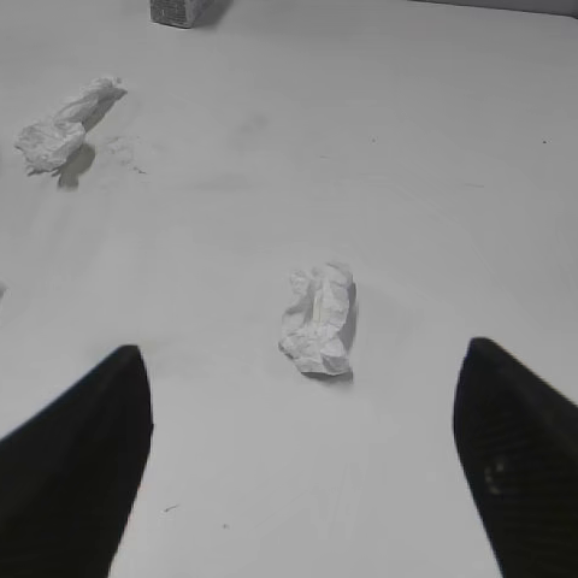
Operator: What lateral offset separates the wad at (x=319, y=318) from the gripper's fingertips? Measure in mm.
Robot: right: 12 mm
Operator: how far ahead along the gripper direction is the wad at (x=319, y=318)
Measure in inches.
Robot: 8.9 in
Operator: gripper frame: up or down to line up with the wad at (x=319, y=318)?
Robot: down
